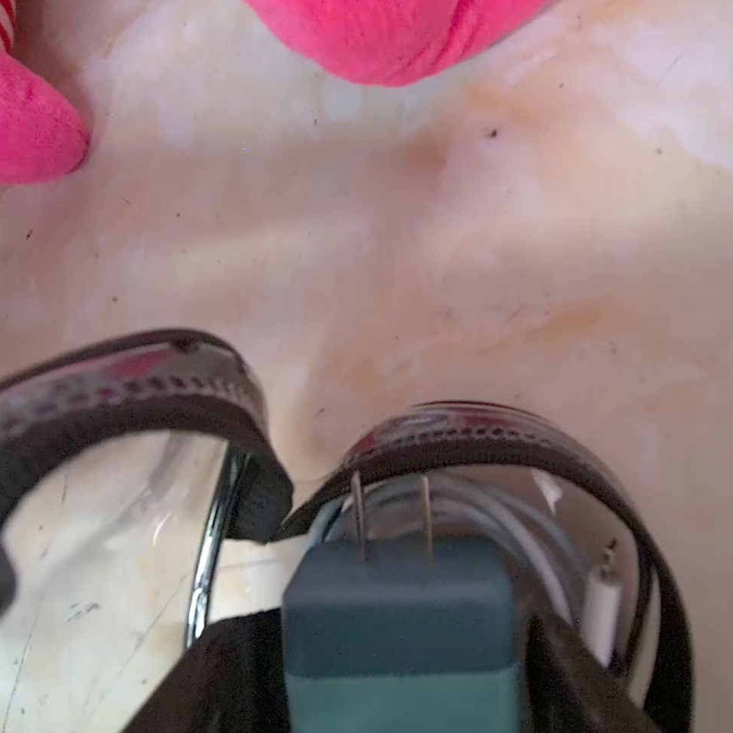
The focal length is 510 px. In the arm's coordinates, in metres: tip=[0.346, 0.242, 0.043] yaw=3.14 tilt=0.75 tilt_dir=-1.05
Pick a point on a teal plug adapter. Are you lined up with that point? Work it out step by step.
Teal plug adapter: at (402, 683)
Going straight down, the gripper lands at: (381, 665)
Gap right in the image ≈ 0.011 m
Gap up in the image ≈ 0.004 m
Image right, in the arm's axes = (cos(yaw), sin(yaw)) = (cos(3.14), sin(3.14)) = (-1.000, 0.002)
Image up, in the arm's axes = (-sin(yaw), cos(yaw)) = (-0.002, -1.000)
Move = gap right * image right + gap up * image up = 0.011 * (-1.000, 0.002) + 0.004 * (-0.002, -1.000) = (-0.011, -0.004) m
Goal = tip + move = (0.346, 0.242) + (-0.011, -0.004) = (0.335, 0.238) m
Distance to move = sqrt((-0.011)^2 + (-0.004)^2) = 0.012 m
Lined up (within 0.02 m)? 0.012 < 0.02, so yes
